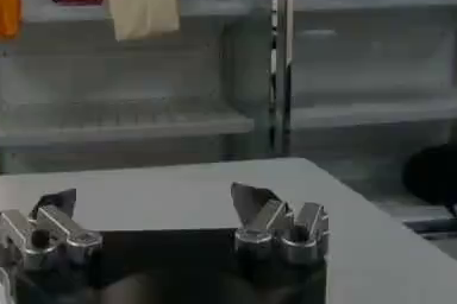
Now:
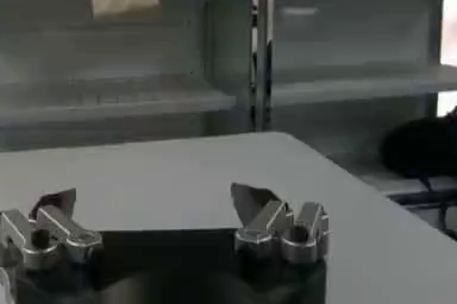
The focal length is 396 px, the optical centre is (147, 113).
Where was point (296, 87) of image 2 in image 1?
[316, 110]
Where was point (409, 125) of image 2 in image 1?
[433, 150]
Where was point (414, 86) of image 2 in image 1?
[438, 110]
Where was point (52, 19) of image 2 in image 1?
[76, 42]
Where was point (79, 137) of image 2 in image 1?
[98, 157]
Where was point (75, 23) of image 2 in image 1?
[97, 46]
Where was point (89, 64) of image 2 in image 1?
[110, 86]
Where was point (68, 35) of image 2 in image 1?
[90, 57]
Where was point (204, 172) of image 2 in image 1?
[221, 195]
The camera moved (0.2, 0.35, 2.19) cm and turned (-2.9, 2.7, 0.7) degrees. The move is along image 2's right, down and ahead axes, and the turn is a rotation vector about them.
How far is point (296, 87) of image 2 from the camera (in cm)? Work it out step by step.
In image 1: (316, 110)
Lens distortion: small
With the camera's turn undone = (316, 110) rotated by (2.9, -2.7, -0.7) degrees = (294, 88)
Parallax in x = 294 - 296 = -2 px, too small to triangulate
Estimated depth ≈ 131.5 cm
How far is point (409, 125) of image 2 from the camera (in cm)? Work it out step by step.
In image 1: (433, 150)
Lens distortion: small
With the camera's turn undone = (433, 150) rotated by (2.9, -2.7, -0.7) degrees = (405, 126)
Parallax in x = 405 - 409 = -4 px, too small to triangulate
Estimated depth ≈ 147.7 cm
